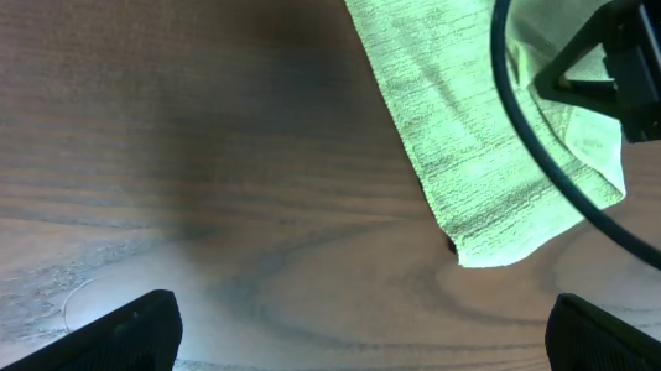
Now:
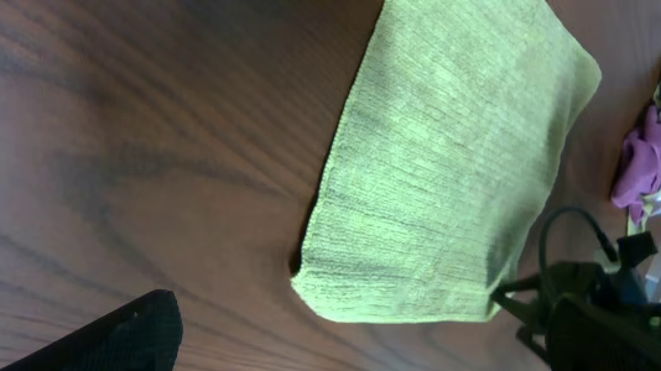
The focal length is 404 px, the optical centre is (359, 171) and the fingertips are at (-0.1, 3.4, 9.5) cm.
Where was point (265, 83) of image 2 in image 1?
[320, 142]
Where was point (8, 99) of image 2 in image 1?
[158, 268]
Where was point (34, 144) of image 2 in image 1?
[190, 289]
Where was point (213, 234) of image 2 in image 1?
[357, 286]
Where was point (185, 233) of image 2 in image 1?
[334, 297]
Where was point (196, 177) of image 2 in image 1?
[315, 249]
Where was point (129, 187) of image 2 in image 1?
[272, 285]
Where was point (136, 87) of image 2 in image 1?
[230, 209]
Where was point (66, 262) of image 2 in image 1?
[261, 364]
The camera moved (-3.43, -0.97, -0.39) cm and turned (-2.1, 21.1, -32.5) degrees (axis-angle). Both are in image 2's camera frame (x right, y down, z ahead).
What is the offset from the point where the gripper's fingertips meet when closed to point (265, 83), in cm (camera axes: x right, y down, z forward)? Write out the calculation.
Same point in image 1: (320, 142)
Lens distortion: small
With the camera's turn undone = (320, 142) rotated by (2.1, -21.1, 32.5) degrees = (195, 62)
Disparity in x = 195 - 265 = -70 px
Pixels from centre = 195 - 359 = -164 px
Depth = (focal length * move right - pixels from centre * move ahead) / disparity = (404 * (-3.43) - (-164) * (-0.39)) / (-70) = (-1385.72 - 63.96) / (-70) = -1449.68 / (-70) = 20.7 cm
Right of the camera = (x - centre x) * depth / focal length = (265 - 359) * 20.7 / 404 = -4.8 cm
Down from the camera = (y - centre y) * depth / focal length = (83 - 171) * 20.7 / 404 = -4.5 cm
From the fingertips = (right, down, depth) - fingertips = (-4.8, -4.5, 20.7) - (-0.1, 3.4, 9.5) = (-4.7, -7.9, 11.2) cm
Is that point where the fingertips would close? no
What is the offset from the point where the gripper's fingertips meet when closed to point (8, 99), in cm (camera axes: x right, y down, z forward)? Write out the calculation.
Same point in image 1: (158, 268)
Lens distortion: small
With the camera's turn undone = (158, 268) rotated by (2.1, -21.1, 32.5) degrees = (-101, 68)
Disparity in x = -101 - 8 = -109 px
Pixels from centre = -101 - 359 = -460 px
Depth = (focal length * move right - pixels from centre * move ahead) / disparity = (404 * (-3.43) - (-460) * (-0.39)) / (-109) = (-1385.72 - 179.4) / (-109) = -1565.12 / (-109) = 14.4 cm
Right of the camera: about -12.7 cm
Down from the camera: about -2.6 cm
From the fingertips = (right, down, depth) - fingertips = (-12.7, -2.6, 14.4) - (-0.1, 3.4, 9.5) = (-12.6, -6.0, 4.9) cm
Is that point where the fingertips would close? no
